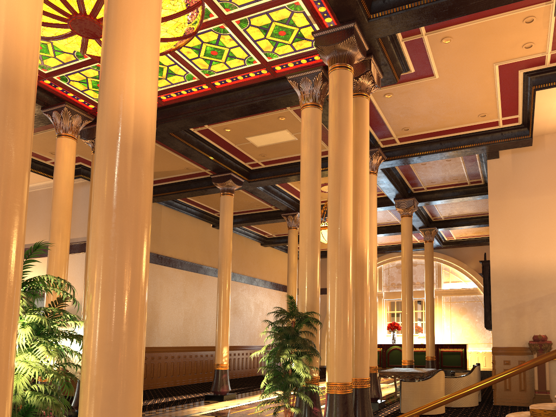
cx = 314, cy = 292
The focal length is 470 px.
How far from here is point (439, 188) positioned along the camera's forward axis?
48.0 ft

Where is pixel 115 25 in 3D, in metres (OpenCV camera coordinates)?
(-1.25, -1.65, 2.91)

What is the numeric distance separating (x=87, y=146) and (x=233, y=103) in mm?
4739

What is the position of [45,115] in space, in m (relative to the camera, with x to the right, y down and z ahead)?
(-5.18, -3.37, 9.00)

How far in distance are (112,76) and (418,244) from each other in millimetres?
20655

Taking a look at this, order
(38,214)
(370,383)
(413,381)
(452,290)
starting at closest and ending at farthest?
(413,381) < (370,383) < (38,214) < (452,290)

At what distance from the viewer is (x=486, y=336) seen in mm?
21596

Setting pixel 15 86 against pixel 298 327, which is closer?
pixel 15 86

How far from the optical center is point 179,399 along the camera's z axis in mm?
12251

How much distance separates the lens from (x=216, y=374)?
473 inches

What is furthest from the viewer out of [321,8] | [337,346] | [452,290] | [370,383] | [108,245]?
[452,290]

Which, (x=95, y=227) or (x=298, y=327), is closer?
(x=95, y=227)

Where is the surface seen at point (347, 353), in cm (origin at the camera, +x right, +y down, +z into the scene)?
(44, 82, 633)

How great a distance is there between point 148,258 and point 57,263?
6.85 m

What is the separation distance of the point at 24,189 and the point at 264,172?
36.4 feet

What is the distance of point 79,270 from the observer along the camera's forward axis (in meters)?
13.4

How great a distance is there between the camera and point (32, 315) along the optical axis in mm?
2844

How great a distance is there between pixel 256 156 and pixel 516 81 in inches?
246

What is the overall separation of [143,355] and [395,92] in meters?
7.86

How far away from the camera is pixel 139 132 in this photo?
2889 mm

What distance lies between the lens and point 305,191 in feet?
25.2

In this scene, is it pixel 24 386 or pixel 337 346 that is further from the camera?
pixel 337 346

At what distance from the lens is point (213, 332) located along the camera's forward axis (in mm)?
18103
